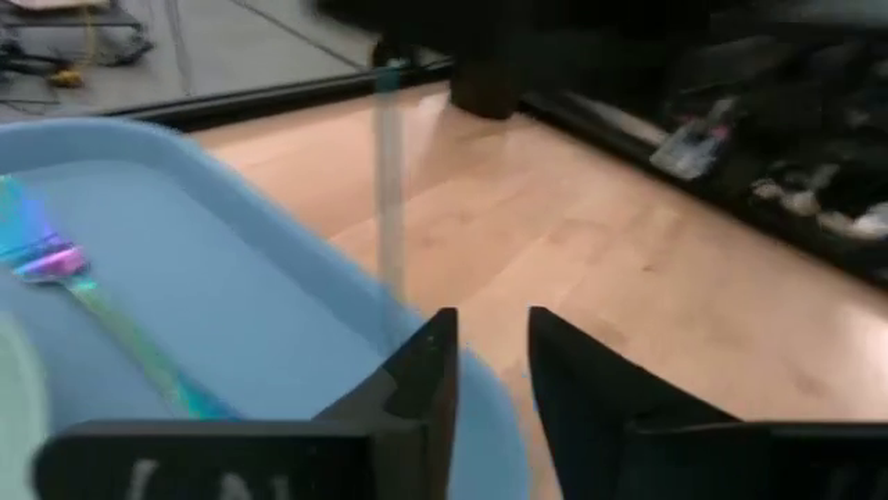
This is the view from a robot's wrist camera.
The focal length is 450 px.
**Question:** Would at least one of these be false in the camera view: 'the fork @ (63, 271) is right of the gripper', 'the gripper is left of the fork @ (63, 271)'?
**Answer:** yes

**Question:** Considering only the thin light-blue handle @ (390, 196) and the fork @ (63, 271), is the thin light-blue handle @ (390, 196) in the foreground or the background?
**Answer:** the background

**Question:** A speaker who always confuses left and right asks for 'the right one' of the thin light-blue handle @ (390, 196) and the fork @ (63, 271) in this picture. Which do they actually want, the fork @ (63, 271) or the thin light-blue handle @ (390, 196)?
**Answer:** the fork

